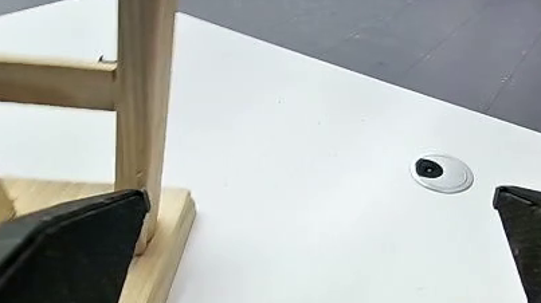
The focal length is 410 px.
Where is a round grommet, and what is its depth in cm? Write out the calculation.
Location: (440, 173)
Endpoints: (411, 167), (472, 179)
Span in the image = √((472 − 411)² + (179 − 167)²) = 62 px
Physical span ≈ 5.8 cm
Depth = focal length × physical span / span in the image = 410 × 5.8 / 62 = 38.4 cm
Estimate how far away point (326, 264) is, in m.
0.30
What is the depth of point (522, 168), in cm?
39.8
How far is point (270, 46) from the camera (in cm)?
60.9
